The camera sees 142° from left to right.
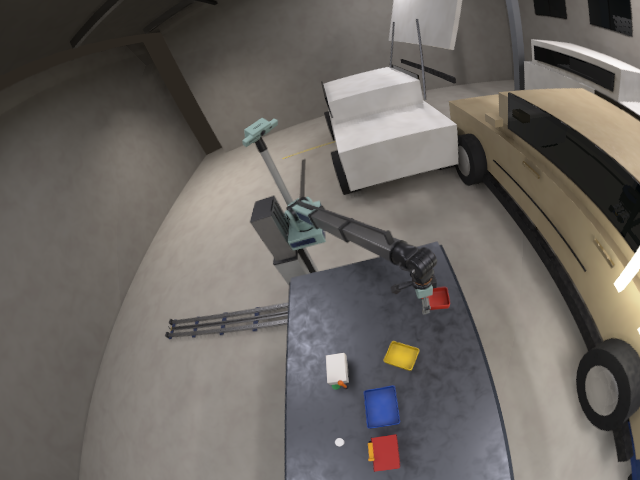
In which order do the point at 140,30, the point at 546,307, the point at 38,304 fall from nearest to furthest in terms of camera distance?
the point at 546,307 < the point at 38,304 < the point at 140,30

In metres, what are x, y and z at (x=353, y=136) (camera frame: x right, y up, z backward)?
(0.412, 1.272, -2.984)

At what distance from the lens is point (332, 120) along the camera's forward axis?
3631mm

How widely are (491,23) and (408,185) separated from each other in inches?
252.82

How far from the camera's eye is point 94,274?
10.740ft

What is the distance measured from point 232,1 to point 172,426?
811.5 centimetres

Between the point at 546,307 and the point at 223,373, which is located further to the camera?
the point at 223,373

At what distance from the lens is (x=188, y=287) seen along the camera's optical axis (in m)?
3.393

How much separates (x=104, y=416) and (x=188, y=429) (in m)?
1.838

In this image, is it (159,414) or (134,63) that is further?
(134,63)

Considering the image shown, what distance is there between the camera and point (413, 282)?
77.3 centimetres

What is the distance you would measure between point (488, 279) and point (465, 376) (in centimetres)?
150.7

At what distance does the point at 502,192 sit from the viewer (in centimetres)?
229.8

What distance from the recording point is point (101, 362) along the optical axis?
2.862 metres

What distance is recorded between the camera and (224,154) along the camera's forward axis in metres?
7.114

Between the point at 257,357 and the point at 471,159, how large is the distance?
10.442 ft

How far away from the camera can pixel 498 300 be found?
6.160ft

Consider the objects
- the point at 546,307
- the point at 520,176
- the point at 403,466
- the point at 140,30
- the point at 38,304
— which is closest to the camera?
the point at 403,466

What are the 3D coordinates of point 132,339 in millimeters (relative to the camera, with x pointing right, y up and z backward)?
(-2867, -1521, -3015)

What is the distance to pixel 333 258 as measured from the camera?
2894 mm

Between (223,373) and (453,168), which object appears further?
(453,168)

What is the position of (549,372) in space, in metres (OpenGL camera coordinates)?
(1.811, -1.046, -1.266)

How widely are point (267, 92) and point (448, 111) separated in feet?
14.878
